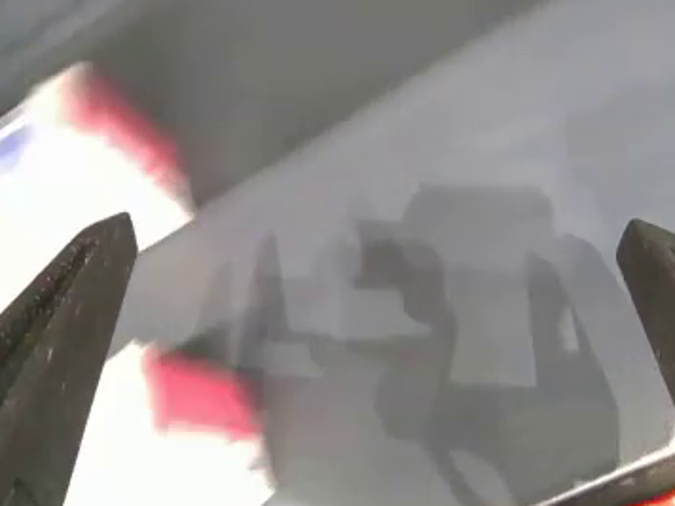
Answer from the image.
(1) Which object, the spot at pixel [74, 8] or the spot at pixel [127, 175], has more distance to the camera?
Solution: The spot at pixel [74, 8].
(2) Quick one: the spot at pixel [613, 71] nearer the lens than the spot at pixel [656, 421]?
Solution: No.
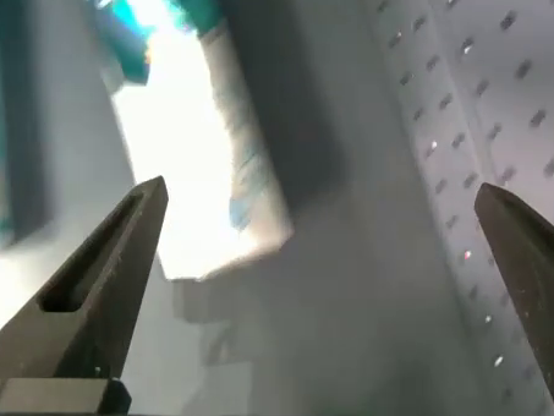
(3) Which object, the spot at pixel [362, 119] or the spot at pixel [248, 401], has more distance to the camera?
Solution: The spot at pixel [362, 119].
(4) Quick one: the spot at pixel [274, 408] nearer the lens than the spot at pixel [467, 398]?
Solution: Yes.
